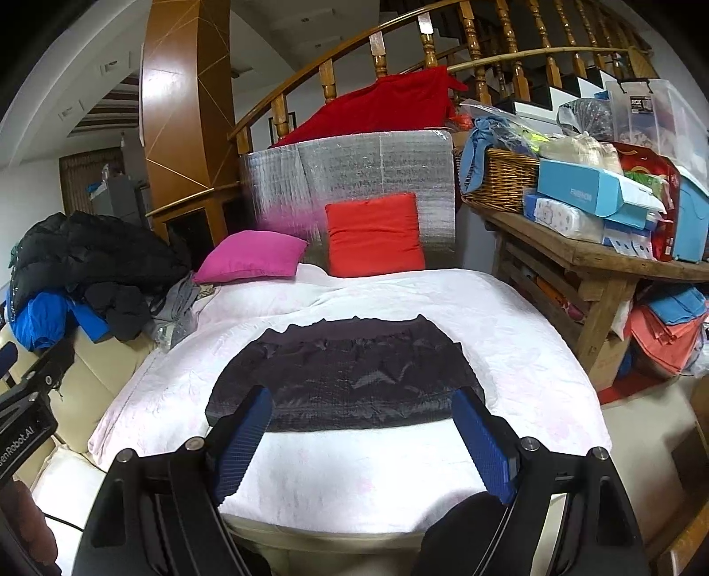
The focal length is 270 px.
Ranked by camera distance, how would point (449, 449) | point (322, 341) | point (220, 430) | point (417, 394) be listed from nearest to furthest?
point (220, 430) < point (449, 449) < point (417, 394) < point (322, 341)

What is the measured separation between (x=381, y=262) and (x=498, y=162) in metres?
0.596

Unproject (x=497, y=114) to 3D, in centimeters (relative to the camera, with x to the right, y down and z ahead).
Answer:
(45.8, -65.4, 63.6)

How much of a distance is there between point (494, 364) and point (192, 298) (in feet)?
3.273

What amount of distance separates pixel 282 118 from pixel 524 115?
121.8 cm

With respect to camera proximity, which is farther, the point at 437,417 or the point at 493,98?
the point at 493,98

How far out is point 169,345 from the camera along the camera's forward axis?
2.513 ft

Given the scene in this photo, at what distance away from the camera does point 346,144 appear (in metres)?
1.048

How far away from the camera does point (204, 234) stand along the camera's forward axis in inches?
42.39

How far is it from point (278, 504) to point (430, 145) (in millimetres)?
1306

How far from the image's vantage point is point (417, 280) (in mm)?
957

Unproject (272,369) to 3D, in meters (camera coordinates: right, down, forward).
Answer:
(-0.191, 0.128, 0.574)

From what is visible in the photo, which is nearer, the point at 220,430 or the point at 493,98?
the point at 220,430

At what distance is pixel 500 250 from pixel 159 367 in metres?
1.504

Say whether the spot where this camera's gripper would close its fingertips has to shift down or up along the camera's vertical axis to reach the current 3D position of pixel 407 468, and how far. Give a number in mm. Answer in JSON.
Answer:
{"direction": "down", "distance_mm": 218}

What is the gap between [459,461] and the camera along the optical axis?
377 mm

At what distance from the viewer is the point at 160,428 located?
46.7cm

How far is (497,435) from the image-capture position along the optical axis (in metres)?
0.079

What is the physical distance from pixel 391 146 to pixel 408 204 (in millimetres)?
277

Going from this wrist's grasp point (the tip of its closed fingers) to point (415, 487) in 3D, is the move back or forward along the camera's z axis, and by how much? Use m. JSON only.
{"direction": "forward", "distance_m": 0.227}

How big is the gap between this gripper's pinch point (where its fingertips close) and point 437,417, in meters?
0.346

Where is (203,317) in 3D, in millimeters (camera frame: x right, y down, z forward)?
(-585, 19, 911)

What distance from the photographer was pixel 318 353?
61.0cm

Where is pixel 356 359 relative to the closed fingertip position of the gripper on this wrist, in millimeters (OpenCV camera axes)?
(-6, 65, 450)

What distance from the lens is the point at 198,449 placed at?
69mm

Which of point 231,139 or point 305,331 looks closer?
point 305,331

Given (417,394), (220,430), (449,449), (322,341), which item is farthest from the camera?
(322,341)
